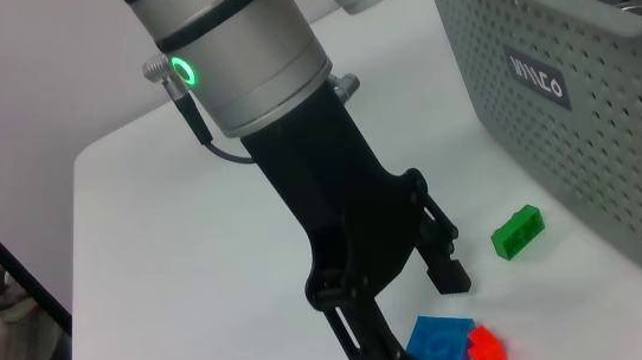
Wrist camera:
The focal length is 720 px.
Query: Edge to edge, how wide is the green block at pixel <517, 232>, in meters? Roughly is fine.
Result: About 0.02 meters.
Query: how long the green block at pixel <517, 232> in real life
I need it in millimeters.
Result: Roughly 34 millimeters at its longest.
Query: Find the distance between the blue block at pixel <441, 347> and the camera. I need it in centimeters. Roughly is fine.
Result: I'd estimate 37 centimeters.
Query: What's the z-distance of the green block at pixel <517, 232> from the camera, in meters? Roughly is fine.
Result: The camera is 0.41 meters from the green block at pixel <517, 232>.
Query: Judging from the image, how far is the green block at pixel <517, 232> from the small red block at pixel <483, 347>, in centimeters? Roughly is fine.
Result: Approximately 8 centimeters.
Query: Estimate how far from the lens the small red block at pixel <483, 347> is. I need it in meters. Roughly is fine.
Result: Somewhere near 0.36 meters.
